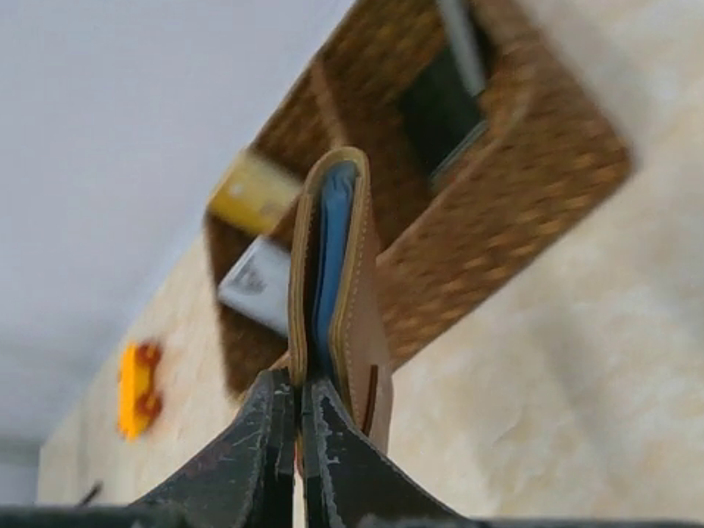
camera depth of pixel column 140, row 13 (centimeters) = 55.0
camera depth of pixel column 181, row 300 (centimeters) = 69.6
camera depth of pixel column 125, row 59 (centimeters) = 57.7
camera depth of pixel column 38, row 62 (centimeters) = 55.8
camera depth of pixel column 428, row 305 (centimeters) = 34.9
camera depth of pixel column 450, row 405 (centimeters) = 35.6
